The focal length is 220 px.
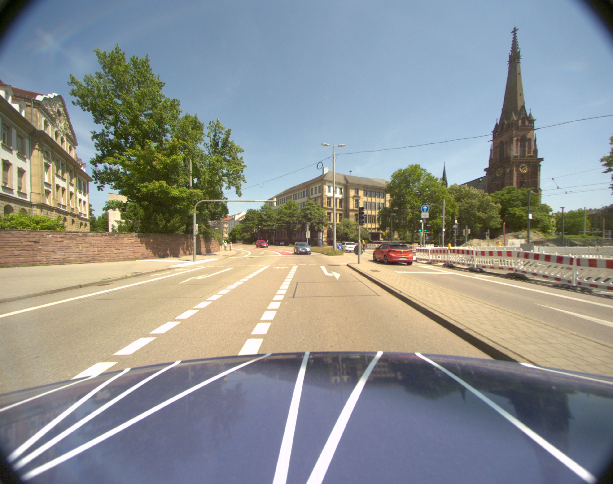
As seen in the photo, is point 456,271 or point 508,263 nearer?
point 456,271

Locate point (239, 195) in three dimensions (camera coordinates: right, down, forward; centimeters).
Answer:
(-768, -549, 2419)

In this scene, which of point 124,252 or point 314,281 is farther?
point 124,252

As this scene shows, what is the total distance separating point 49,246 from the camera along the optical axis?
13674 mm

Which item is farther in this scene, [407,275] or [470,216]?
[470,216]

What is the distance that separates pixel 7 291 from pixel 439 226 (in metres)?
57.9

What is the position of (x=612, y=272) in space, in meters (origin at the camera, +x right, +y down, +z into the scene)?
(8.52, 0.79, 6.02)

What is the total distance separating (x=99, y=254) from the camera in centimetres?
1587

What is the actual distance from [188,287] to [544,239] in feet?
175

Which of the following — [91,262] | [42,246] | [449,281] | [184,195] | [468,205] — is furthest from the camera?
[468,205]

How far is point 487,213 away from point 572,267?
54672 mm

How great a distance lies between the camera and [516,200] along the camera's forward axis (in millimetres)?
64682

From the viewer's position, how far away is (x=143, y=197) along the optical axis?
2043 cm

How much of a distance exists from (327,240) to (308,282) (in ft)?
183

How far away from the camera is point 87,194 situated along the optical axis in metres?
47.3

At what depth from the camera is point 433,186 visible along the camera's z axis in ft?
158

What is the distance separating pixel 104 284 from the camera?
29.8 ft

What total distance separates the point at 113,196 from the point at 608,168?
4213 inches

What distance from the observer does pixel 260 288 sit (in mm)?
7828

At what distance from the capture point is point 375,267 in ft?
39.3

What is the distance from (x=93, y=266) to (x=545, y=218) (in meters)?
101

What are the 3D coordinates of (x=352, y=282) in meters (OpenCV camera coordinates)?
(1.80, 1.52, 8.69)

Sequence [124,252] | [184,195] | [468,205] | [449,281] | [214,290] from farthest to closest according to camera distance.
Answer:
[468,205]
[184,195]
[124,252]
[449,281]
[214,290]
